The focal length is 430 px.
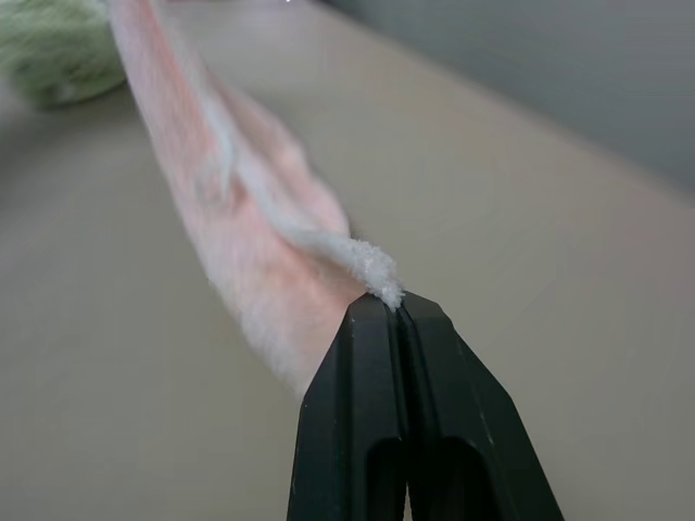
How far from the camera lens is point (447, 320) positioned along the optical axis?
7.7cm

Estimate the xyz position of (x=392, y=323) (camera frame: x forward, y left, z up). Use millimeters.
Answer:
(79, -9, -11)

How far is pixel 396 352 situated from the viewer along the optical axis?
0.073m

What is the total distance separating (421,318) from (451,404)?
18 millimetres

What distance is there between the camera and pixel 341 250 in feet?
0.373

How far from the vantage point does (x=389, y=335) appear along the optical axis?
0.244 ft

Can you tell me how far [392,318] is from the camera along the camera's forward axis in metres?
0.081

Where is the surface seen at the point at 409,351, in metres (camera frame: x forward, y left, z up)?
(0.072, -0.011, -0.015)

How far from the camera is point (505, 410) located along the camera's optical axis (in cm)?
6.3

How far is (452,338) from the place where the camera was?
72 mm

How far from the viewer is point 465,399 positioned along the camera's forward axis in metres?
0.062

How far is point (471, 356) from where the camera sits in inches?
2.80

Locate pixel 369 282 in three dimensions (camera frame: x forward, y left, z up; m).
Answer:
(0.093, -0.006, -0.005)
